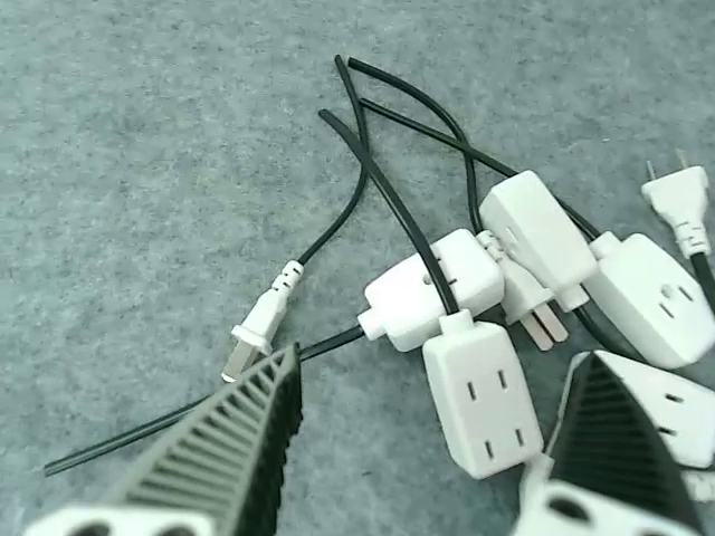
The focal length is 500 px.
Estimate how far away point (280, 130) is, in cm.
21.8
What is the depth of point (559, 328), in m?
0.177
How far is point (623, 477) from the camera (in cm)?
8.0
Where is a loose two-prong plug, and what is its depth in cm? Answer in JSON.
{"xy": [258, 326], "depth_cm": 18.0}
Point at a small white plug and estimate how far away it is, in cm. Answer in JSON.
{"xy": [679, 198], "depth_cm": 19.1}
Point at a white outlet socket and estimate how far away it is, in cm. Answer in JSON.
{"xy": [483, 402], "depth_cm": 15.8}
